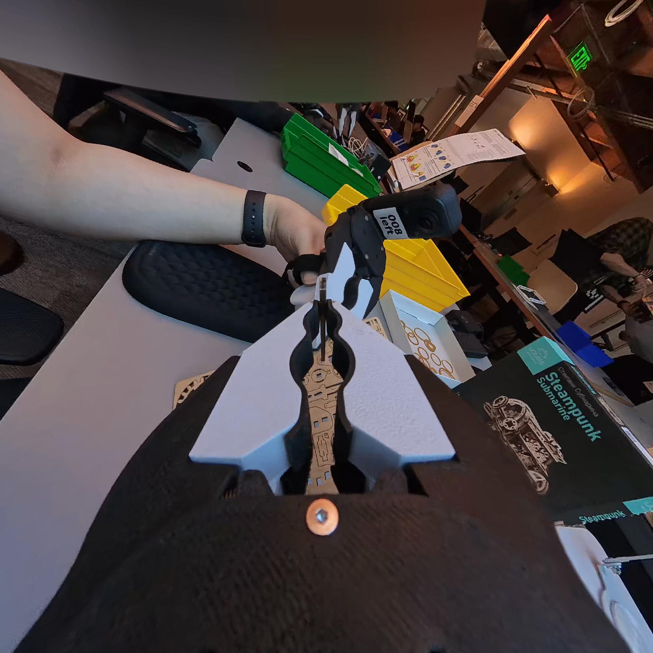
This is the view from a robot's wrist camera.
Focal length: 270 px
Q1. closer to camera: the spot at x=640, y=552 or the spot at x=624, y=190? Answer in a sentence.
A1. The closer one is the spot at x=640, y=552.

Q2. In this picture, how far from the camera is the spot at x=496, y=562? A rough figure will do. Tell me briefly.
A2. Looks like 4cm.

Q3. Camera-wise, the spot at x=455, y=409 or the spot at x=175, y=318, which is closer? Answer in a sentence.
A3. The spot at x=455, y=409 is closer.

Q4. distance from camera to the spot at x=350, y=394? A rough figure will do. Tell me briefly.
A4. 8cm, roughly.

Q5. How far off is the spot at x=455, y=149 from whoever took this picture? A rough figure will do. Tell me briefly.
A5. Around 111cm.

